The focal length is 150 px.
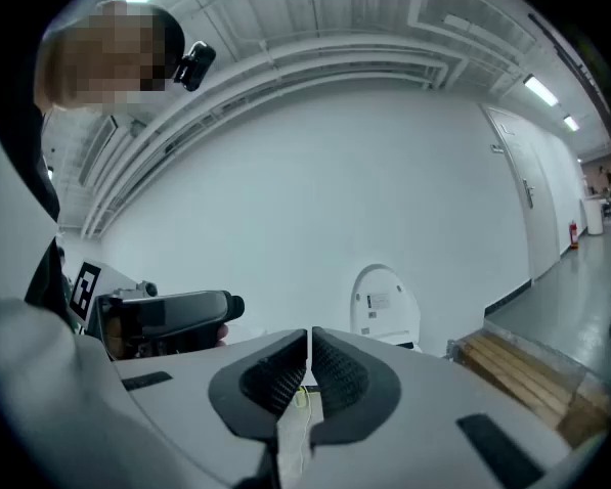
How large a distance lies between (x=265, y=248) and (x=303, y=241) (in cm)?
28.2

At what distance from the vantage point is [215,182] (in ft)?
4.016

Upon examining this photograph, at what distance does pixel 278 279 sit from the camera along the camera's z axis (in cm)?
107.0

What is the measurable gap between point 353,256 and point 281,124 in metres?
1.226

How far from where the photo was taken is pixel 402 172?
0.943 meters

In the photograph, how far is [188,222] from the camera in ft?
4.135

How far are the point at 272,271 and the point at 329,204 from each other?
615 millimetres

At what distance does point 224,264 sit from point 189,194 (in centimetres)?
81.2

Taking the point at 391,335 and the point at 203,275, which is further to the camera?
the point at 203,275

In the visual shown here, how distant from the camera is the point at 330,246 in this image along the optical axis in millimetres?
1018

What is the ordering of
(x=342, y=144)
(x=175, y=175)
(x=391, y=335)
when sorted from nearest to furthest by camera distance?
(x=391, y=335)
(x=342, y=144)
(x=175, y=175)

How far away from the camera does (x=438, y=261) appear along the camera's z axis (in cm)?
88.0

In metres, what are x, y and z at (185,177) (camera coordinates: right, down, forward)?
(-1.236, -0.704, 1.313)

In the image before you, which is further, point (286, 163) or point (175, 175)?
point (175, 175)

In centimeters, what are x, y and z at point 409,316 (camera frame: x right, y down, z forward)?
(63.7, 43.6, 77.7)

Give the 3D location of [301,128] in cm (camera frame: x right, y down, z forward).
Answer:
(-3.7, -94.4, 109.8)

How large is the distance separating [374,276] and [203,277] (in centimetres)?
136.6

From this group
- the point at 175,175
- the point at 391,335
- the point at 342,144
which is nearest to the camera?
the point at 391,335

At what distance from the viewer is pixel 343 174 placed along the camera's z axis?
1023 millimetres

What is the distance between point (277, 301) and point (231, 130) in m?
1.604

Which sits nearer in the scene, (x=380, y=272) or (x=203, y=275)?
(x=380, y=272)

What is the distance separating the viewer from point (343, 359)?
0.228ft

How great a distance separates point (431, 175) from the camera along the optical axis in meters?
0.900
